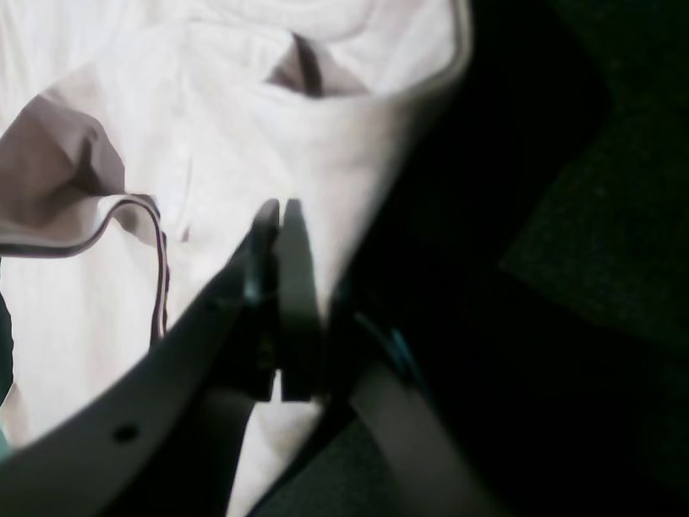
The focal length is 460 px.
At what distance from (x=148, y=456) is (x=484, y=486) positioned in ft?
0.124

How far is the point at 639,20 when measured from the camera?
7.3 cm

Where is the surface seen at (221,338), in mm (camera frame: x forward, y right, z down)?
(73, -20, 13)

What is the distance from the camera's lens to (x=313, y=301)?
9.0 centimetres

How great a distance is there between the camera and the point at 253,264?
91 millimetres

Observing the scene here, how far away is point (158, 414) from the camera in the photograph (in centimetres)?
5.8

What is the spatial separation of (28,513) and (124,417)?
0.61 inches

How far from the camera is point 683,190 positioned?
7.3 centimetres

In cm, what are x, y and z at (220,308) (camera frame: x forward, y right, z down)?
(8.1, -2.2, 0.9)

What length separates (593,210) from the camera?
0.082m

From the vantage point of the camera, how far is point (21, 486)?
0.046m

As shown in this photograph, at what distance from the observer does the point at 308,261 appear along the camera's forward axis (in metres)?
0.095

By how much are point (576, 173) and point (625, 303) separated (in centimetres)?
2.3

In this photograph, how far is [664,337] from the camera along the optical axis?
0.078 m

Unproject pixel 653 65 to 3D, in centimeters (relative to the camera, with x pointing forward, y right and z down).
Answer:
(7.3, 4.6, -2.9)
